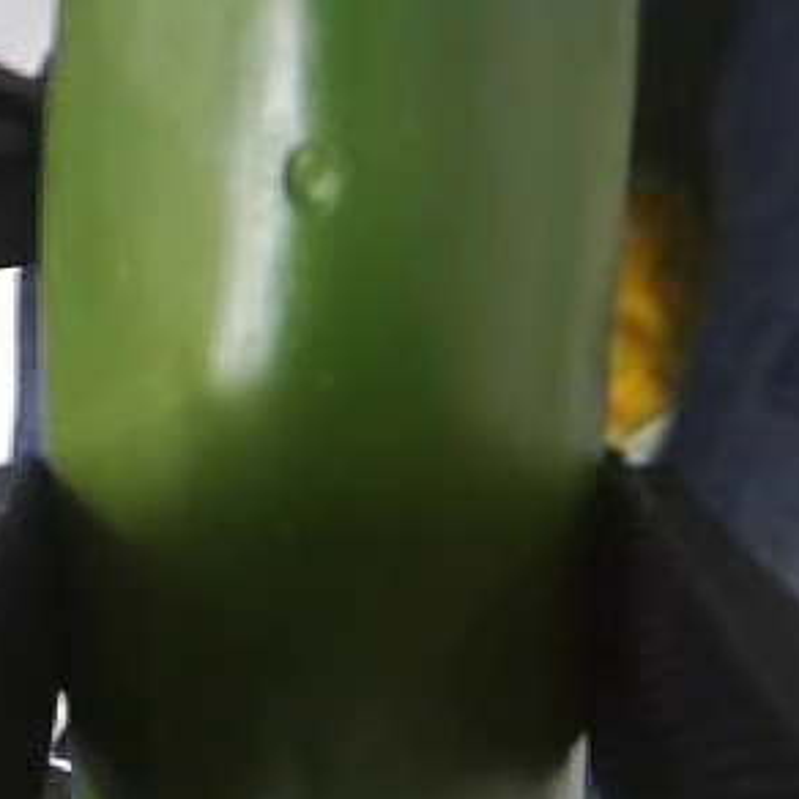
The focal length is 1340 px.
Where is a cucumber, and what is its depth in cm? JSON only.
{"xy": [343, 119], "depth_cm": 9.3}
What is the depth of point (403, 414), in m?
0.097
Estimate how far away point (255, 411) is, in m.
0.097
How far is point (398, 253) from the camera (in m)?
0.095
